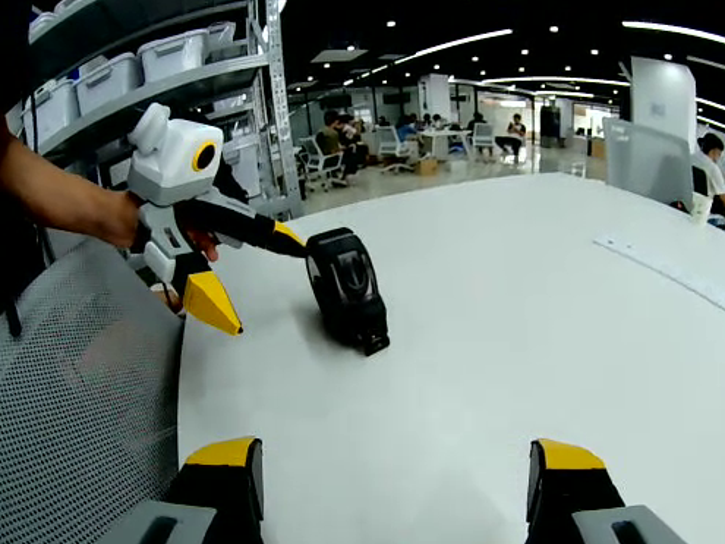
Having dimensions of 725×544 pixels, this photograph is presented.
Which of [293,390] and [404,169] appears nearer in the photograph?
[293,390]

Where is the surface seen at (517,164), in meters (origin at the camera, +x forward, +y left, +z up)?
(4.214, -2.375, 1.718)

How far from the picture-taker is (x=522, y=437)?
0.153m

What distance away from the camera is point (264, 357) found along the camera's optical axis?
261 millimetres

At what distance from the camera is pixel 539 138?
15.097 feet

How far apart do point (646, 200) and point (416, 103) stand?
18.277 ft

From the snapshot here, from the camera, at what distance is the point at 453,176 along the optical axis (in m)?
4.043

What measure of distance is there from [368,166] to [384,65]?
2.213 m

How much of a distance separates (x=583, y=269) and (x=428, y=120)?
5586 millimetres

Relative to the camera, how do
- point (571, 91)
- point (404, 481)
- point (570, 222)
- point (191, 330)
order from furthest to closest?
point (571, 91)
point (570, 222)
point (191, 330)
point (404, 481)

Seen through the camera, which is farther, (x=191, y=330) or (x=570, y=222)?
(x=570, y=222)

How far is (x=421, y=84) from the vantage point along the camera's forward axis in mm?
5058

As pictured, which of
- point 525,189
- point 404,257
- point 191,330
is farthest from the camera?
point 525,189

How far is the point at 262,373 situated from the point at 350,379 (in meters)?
0.077

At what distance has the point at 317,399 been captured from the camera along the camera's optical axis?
0.689 feet

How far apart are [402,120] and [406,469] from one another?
19.212 feet

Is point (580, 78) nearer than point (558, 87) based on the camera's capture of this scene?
Yes

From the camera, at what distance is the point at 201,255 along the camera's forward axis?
192 millimetres

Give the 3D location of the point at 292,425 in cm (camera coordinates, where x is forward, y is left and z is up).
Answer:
(19.1, 5.1, -10.4)

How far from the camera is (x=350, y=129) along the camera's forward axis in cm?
496.5

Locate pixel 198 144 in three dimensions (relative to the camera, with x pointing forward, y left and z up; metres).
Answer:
(0.207, 0.132, 0.102)

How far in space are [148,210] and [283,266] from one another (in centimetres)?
24.9

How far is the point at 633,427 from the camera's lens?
128 mm
